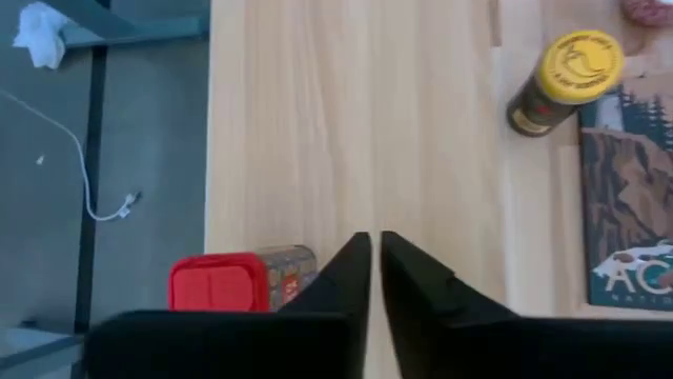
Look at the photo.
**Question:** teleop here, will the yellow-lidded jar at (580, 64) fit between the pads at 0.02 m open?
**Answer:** no

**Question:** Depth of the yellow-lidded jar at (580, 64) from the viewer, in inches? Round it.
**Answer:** 9

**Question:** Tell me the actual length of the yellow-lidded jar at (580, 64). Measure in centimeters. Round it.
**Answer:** 11

